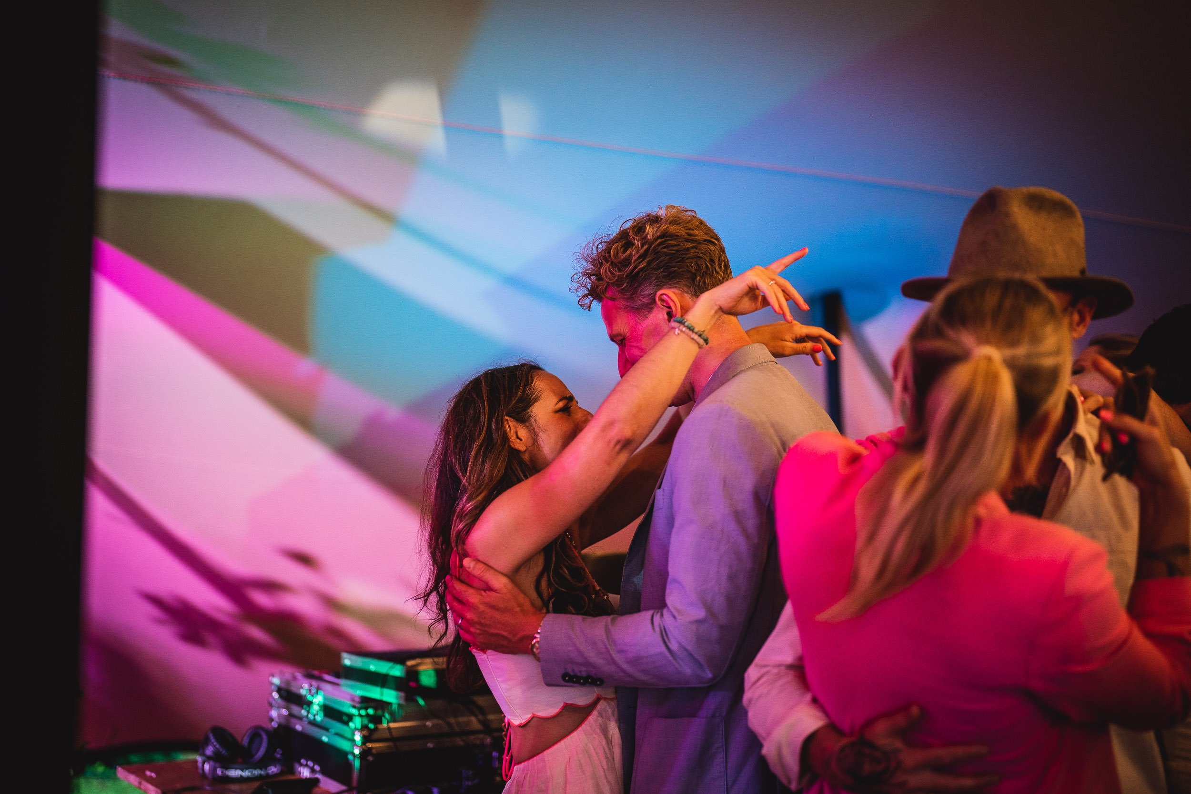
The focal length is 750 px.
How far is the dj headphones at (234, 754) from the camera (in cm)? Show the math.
Opposite edges: (197, 759), (283, 758)
Actual size: about 29.1 cm
Size in the image = sqrt((283 - 197)^2 + (759 - 758)^2) = 86 px
Depth = focal length * actual size / size in the image = 750 * 29.1 / 86 = 253.8 cm
